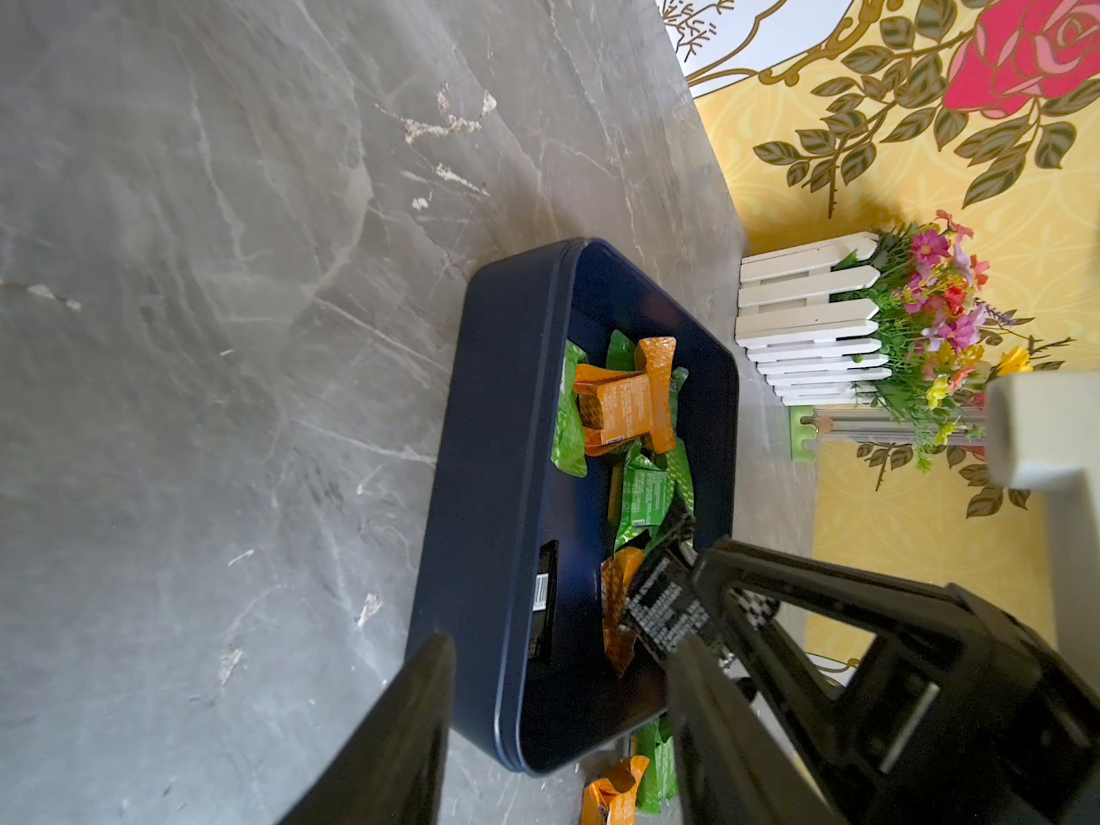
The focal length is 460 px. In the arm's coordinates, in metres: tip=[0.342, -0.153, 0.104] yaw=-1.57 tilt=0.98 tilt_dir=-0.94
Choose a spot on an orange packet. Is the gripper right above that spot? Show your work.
Orange packet: at (653, 356)
Spot straight below the gripper: (330, 565)
Offset right in the picture ≈ 0.179 m
Offset up in the picture ≈ 0.084 m
Picture right, in the arm's axes = (cos(yaw), sin(yaw)) = (cos(-1.57), sin(-1.57)) = (0.001, -1.000)
Picture up, in the arm's axes = (-sin(yaw), cos(yaw)) = (1.000, 0.001)
Move = offset right × picture right + offset up × picture up = 0.179 × (0.001, -1.000) + 0.084 × (1.000, 0.001) = (0.084, -0.179) m
Target = tip + move = (0.342, -0.153) + (0.084, -0.179) = (0.426, -0.332) m
Distance to move = √(0.084² + (-0.179)²) = 0.198 m
Lined up (within 0.02 m)? 0.198 ≥ 0.02, so no
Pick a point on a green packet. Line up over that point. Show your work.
Green packet: at (570, 439)
Spot straight below the gripper: (330, 565)
Offset right in the picture ≈ 0.113 m
Offset up in the picture ≈ 0.038 m
Picture right, in the arm's axes = (cos(yaw), sin(yaw)) = (cos(-1.57), sin(-1.57)) = (0.001, -1.000)
Picture up, in the arm's axes = (-sin(yaw), cos(yaw)) = (1.000, 0.001)
Move = offset right × picture right + offset up × picture up = 0.113 × (0.001, -1.000) + 0.038 × (1.000, 0.001) = (0.038, -0.113) m
Target = tip + move = (0.342, -0.153) + (0.038, -0.113) = (0.380, -0.266) m
Distance to move = √(0.038² + (-0.113)²) = 0.119 m
Already lined up (within 0.02 m)? 0.119 ≥ 0.02, so no
